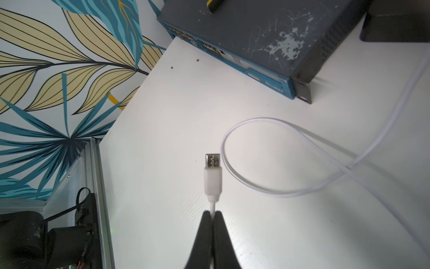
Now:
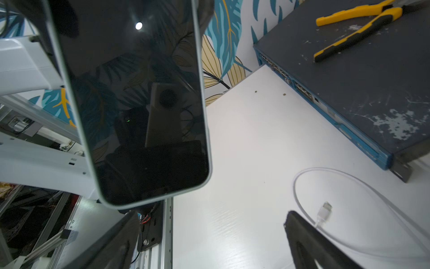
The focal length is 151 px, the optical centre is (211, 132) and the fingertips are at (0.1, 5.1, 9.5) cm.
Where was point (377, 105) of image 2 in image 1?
[269, 33]
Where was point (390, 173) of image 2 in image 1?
[297, 100]
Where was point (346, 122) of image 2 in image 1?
[250, 63]
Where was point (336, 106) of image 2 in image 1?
[237, 50]
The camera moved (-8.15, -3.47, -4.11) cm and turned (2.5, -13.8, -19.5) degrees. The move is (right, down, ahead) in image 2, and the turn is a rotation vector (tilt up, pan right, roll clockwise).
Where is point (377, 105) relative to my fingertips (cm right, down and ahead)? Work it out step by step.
In image 1: (269, 33)
Lens distortion: small, but non-square pixels can throw off triangulation
Estimated depth ≈ 20.8 cm
Right of the camera ≈ 23.0 cm
Down from the camera ≈ -3.5 cm
From the fingertips = (right, down, depth) - fingertips = (23.0, -3.5, 20.8) - (0.1, 5.1, 9.5) = (22.9, -8.6, 11.3) cm
Between the fingers? no
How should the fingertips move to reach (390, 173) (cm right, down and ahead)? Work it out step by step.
In image 1: (297, 100)
Lens distortion: small
Without the rotation = (297, 100) rotated by (-2.5, 13.8, 19.5) degrees = (359, 144)
Shift in x = 359 - 390 = -31 px
Pixels from centre = 359 - 211 = 148 px
Depth = (focal length · move right - pixels from centre · move ahead) / shift = (151 · (-8.15) - 148 · (-4.11)) / (-31) = (-1230.65 - (-608.28)) / (-31) = -622.37 / (-31) = 20.1 cm
Right of the camera ≈ 23.9 cm
Down from the camera ≈ 5.1 cm
From the fingertips = (right, down, depth) - fingertips = (23.9, 5.1, 20.1) - (0.1, 5.1, 9.5) = (23.8, 0.0, 10.6) cm
Between the fingers? no
